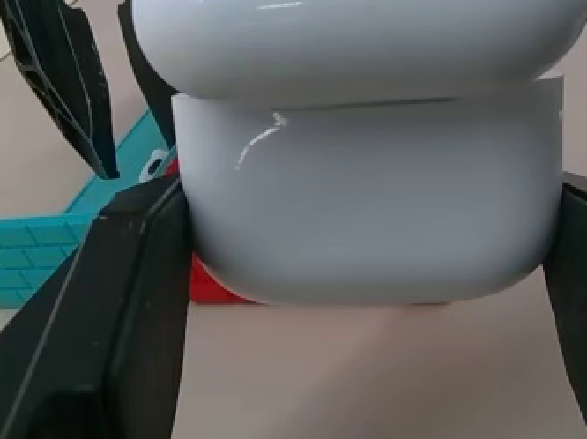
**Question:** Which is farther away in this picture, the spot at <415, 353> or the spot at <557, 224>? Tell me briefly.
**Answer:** Looks like the spot at <415, 353>.

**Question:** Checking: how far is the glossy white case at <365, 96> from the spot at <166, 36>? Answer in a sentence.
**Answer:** I'd say 2.2 centimetres.

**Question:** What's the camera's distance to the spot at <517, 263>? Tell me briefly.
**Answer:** About 8.5 centimetres from the camera.

